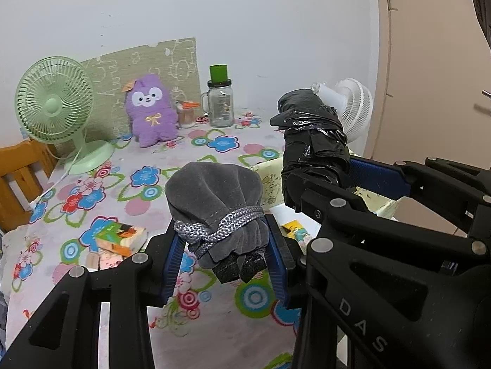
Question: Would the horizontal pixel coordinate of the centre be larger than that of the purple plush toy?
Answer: yes

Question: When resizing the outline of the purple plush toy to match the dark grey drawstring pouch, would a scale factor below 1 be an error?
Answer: no

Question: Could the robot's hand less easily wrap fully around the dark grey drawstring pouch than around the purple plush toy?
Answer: no

